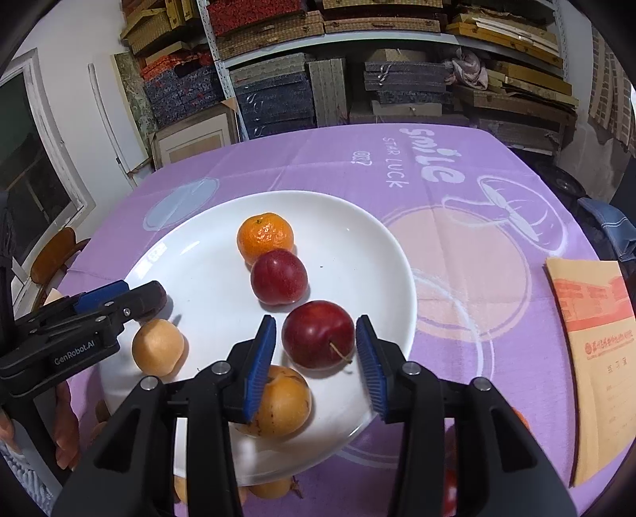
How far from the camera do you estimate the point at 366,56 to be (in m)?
0.885

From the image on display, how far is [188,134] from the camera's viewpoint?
3.655ft

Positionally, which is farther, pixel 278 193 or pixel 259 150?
pixel 259 150

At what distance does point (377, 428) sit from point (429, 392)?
8.2cm

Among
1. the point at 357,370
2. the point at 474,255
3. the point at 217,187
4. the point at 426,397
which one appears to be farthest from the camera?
the point at 217,187

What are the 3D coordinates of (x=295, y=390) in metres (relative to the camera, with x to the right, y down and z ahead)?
(-0.008, 0.059, 0.101)

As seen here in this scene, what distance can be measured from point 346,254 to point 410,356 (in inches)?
3.77

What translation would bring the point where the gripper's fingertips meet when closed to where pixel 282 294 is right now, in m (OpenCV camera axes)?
(-0.023, -0.015, 0.034)

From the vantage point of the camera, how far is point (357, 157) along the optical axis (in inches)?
14.19

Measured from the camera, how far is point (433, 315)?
0.163m

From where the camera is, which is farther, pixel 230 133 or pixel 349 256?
pixel 230 133

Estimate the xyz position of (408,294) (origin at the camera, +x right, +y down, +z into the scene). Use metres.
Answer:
(0.056, 0.019, 0.137)

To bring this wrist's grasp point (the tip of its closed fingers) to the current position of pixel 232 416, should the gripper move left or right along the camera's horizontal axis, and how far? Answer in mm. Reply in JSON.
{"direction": "left", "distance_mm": 27}

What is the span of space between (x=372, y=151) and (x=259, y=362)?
0.381 m

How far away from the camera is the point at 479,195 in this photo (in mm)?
248

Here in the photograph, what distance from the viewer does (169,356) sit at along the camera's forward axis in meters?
0.141

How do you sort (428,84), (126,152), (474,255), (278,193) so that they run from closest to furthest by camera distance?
(474,255) → (278,193) → (428,84) → (126,152)

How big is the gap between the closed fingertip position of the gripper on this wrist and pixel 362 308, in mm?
49

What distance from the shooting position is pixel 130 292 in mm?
136

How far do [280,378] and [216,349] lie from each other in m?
0.082

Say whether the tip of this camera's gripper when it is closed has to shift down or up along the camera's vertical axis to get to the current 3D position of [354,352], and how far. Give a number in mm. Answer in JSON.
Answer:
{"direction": "down", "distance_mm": 19}

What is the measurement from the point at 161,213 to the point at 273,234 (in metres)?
0.315

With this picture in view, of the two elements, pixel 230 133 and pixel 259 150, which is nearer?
pixel 259 150

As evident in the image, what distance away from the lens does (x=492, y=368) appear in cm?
12.2

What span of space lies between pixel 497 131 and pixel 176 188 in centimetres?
133.7

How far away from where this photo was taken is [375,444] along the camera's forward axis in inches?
4.41

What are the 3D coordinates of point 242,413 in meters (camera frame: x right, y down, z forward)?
(-0.022, 0.046, 0.062)
